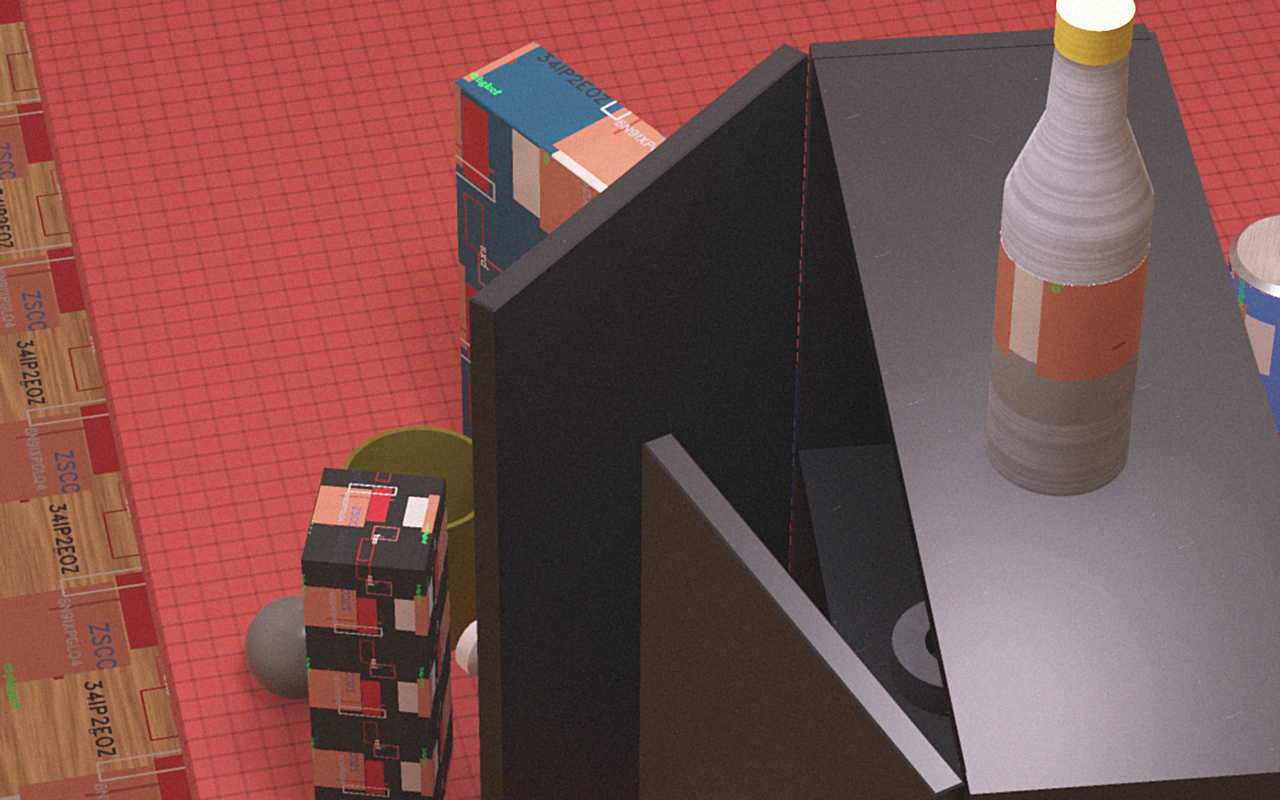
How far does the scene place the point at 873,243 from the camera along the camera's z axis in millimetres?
2065

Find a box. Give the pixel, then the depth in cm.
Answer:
(378,637), 237.3 cm

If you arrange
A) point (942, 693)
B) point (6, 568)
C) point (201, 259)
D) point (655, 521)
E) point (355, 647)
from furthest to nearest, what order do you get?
point (6, 568), point (201, 259), point (355, 647), point (942, 693), point (655, 521)

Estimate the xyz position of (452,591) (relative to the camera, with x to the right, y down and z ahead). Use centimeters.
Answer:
(-10.2, 10.4, 254.3)

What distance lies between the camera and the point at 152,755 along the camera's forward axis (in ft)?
11.695

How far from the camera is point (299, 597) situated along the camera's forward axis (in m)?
2.536

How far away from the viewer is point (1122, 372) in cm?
191.0

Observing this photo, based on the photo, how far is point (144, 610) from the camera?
3.682m

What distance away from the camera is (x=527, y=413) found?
6.868ft

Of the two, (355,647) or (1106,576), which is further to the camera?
(355,647)

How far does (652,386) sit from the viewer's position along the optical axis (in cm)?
218.1

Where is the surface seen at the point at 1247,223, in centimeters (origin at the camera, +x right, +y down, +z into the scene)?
(37.1, -10.8, 286.2)

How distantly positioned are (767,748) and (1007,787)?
0.533 feet

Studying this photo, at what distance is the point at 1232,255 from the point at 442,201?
502 millimetres

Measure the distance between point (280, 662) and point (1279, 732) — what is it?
80.7 centimetres

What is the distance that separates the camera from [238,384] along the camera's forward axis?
9.008 ft

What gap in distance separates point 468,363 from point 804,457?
13.23 inches

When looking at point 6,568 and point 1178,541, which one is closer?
point 1178,541
